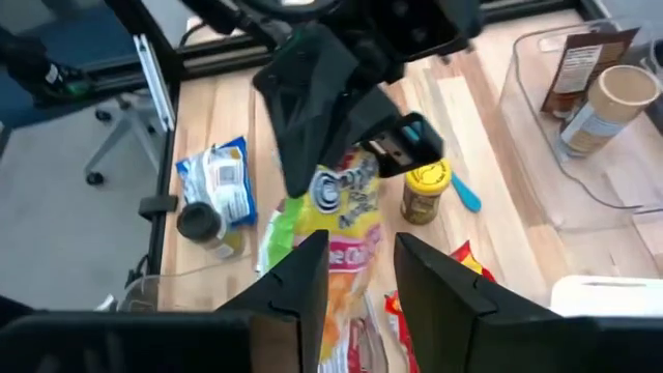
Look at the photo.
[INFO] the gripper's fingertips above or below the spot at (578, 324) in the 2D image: above
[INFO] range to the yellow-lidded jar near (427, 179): 362 millimeters
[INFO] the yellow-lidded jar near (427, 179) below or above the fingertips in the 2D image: above
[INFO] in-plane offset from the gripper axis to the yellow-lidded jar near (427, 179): 92 millimeters right and 63 millimeters down
